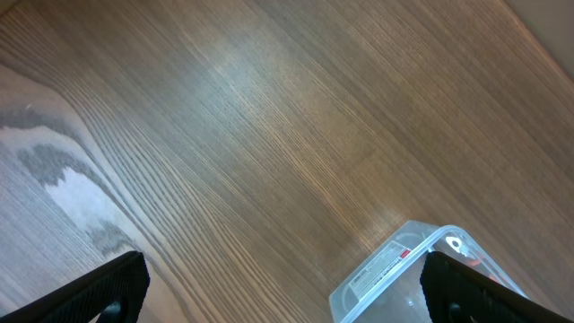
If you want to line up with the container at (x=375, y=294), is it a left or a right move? right
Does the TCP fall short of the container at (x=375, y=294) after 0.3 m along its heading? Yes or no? no
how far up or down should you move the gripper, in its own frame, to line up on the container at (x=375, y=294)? down: 0.181 m
